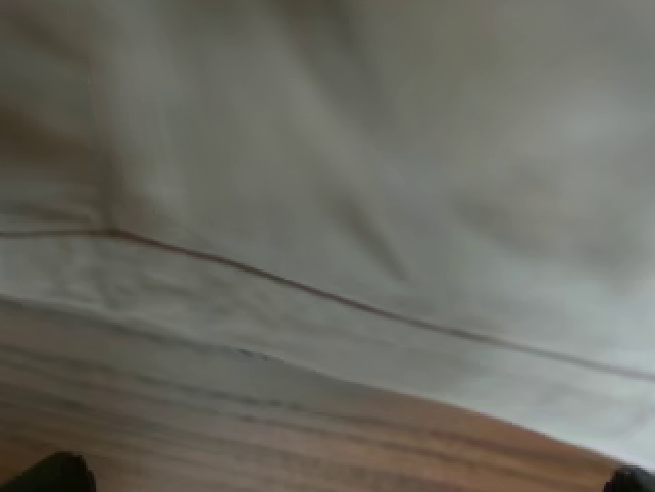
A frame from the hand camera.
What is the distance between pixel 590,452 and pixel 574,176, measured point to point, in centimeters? About 7.7 cm.
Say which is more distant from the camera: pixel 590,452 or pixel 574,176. Pixel 590,452.
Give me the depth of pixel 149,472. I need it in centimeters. About 16.2 cm.
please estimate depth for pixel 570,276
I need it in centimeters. About 13.3 cm.
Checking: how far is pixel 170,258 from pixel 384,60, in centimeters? About 5.6 cm.
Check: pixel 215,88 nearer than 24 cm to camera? Yes.
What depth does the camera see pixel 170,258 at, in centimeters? About 13.0 cm.
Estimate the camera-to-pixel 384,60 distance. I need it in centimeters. About 11.0 cm.
